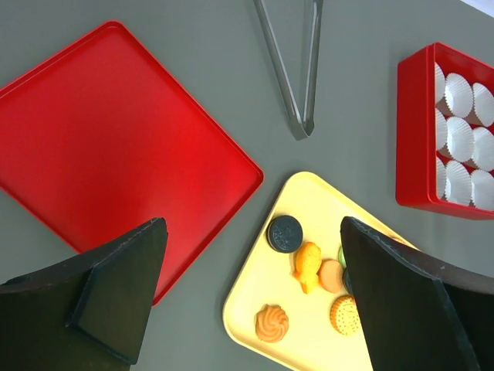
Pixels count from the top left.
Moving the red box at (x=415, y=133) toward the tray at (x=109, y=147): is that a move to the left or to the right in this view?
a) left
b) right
a)
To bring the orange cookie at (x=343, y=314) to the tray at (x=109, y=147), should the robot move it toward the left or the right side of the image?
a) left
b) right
a)
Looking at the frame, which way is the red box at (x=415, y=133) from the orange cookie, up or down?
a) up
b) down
a)
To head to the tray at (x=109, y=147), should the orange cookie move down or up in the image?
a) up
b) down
a)
